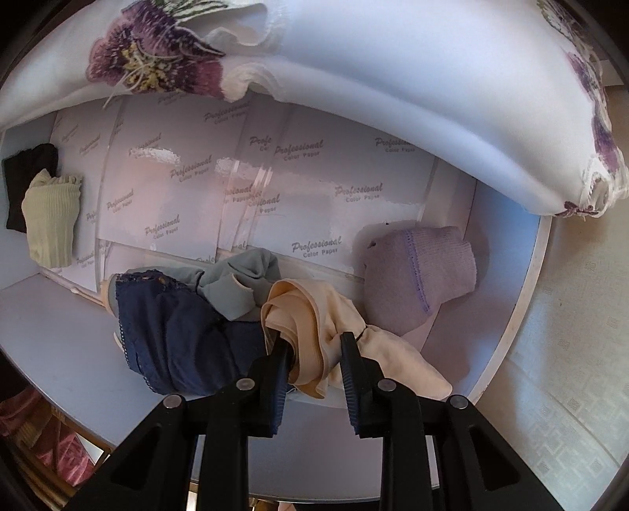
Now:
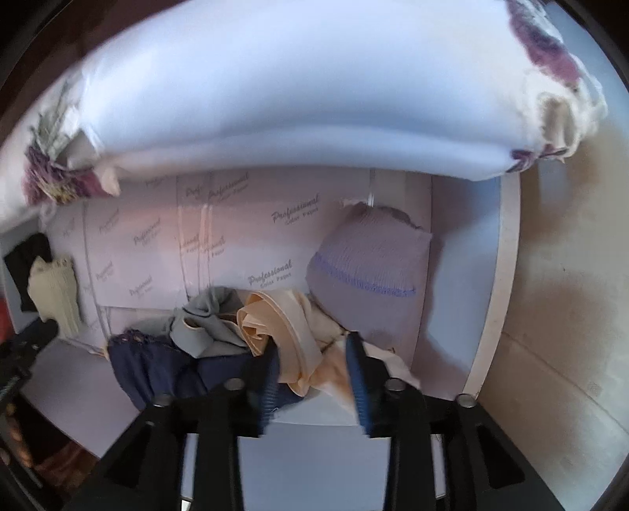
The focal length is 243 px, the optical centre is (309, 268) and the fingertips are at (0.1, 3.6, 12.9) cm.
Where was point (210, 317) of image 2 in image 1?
[260, 279]
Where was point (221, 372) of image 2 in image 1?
[249, 339]
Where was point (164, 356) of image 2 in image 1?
[194, 305]
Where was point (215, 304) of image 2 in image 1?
[265, 267]
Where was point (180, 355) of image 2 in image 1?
[211, 310]
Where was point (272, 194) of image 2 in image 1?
[340, 169]
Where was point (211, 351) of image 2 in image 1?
[248, 316]
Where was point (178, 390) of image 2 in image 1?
[201, 350]
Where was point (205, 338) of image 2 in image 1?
[249, 301]
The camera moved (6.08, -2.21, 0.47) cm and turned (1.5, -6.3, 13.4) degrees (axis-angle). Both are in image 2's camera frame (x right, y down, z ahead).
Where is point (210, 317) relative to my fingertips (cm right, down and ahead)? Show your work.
In image 1: (260, 279)
Lens distortion: too large to triangulate
Estimated depth ≈ 17.4 cm
Right of the camera ≈ -7.6 cm
Down from the camera ≈ 3.8 cm
From the fingertips = (right, down, depth) - fingertips = (-7.6, 3.8, 17.4) - (0.1, 3.6, 12.9) = (-7.7, 0.2, 4.5) cm
Between the fingers? no
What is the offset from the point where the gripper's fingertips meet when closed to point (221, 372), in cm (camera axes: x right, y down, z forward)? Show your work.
In image 1: (249, 339)
Lens distortion: too large to triangulate
Estimated depth ≈ 17.1 cm
Right of the camera ≈ -7.0 cm
Down from the camera ≈ 8.3 cm
From the fingertips = (right, down, depth) - fingertips = (-7.0, 8.3, 17.1) - (0.1, 3.6, 12.9) = (-7.1, 4.7, 4.2) cm
Between the fingers? no
